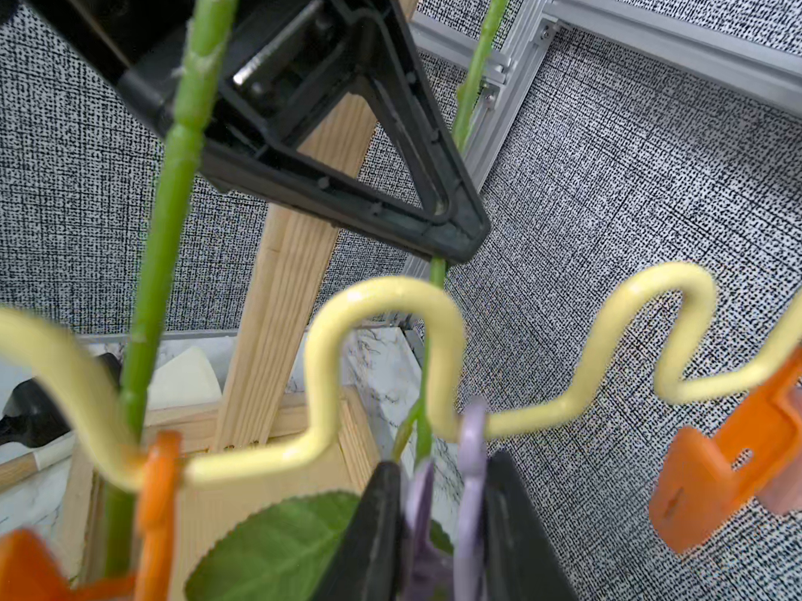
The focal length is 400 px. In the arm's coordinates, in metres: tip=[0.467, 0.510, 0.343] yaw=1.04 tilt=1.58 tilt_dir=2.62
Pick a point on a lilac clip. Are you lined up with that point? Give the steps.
Lilac clip: pixel (470, 456)
Going straight down, the gripper lands at: (441, 485)
Gap right in the picture ≈ -0.003 m
Gap up in the picture ≈ -0.009 m (measured in the arm's xy plane; from this camera angle, the point appears above the landing spot)
Picture right, in the arm's axes = (cos(yaw), sin(yaw)) = (cos(1.04), sin(1.04)) = (0.506, 0.862)
Picture up, in the arm's axes = (-sin(yaw), cos(yaw)) = (-0.862, 0.506)
Move = gap right × picture right + gap up × picture up = -0.003 × (0.506, 0.862) + (-0.009) × (-0.862, 0.506) = (0.006, -0.007) m
Goal = tip + move = (0.467, 0.510) + (0.006, -0.007) = (0.473, 0.503) m
Length of the move = √(0.006² + (-0.007)²) = 0.009 m
Lined up (within 0.02 m)? 0.009 < 0.02, so yes
